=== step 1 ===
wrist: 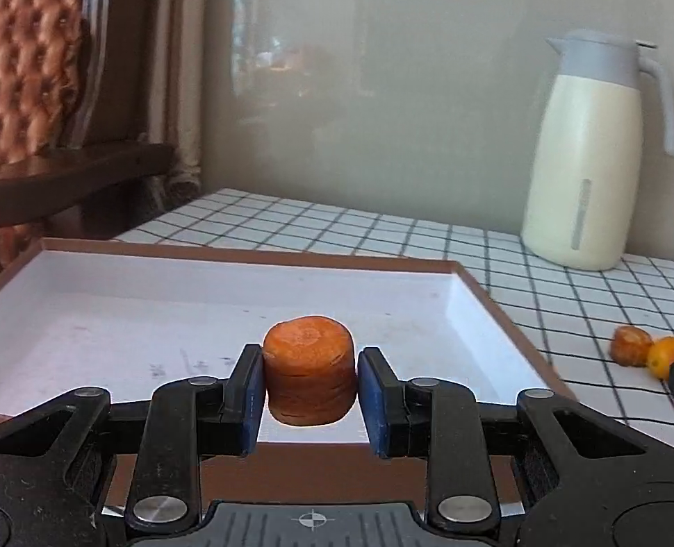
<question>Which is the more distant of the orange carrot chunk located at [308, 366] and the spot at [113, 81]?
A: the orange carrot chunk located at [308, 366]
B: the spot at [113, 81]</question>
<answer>B</answer>
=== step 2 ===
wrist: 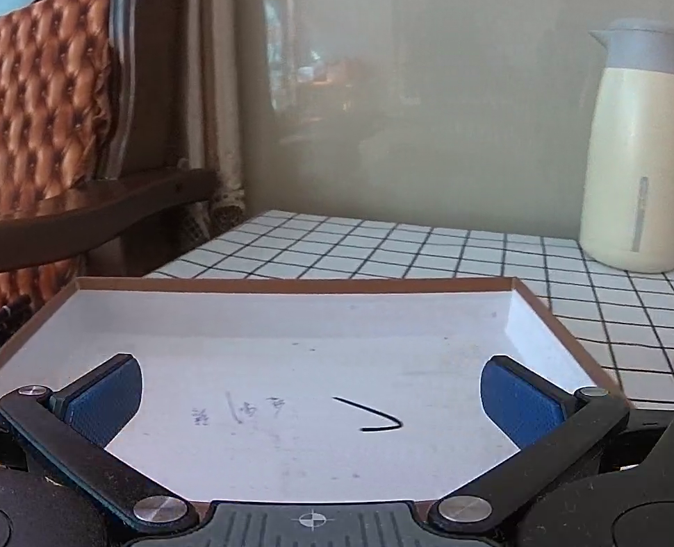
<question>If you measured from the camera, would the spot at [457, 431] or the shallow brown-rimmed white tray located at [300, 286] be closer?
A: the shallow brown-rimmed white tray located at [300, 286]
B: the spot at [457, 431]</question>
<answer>B</answer>
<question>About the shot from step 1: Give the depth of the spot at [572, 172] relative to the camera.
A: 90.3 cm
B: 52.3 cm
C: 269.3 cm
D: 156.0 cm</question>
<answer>B</answer>
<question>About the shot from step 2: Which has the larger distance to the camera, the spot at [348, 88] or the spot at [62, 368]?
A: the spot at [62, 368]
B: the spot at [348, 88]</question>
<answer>B</answer>
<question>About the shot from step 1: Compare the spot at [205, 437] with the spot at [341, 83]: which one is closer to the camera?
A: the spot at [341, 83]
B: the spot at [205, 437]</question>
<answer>B</answer>
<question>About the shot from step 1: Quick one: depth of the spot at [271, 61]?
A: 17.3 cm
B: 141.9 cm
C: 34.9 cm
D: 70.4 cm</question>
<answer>D</answer>
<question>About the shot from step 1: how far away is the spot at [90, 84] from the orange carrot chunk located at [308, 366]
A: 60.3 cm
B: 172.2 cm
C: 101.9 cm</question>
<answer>A</answer>
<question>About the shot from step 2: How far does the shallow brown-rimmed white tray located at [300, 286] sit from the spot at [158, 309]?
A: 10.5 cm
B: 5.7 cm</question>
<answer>A</answer>
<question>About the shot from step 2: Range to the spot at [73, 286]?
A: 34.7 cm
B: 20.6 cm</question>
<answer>A</answer>
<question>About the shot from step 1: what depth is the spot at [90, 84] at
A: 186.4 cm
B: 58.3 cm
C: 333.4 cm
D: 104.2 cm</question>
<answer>B</answer>
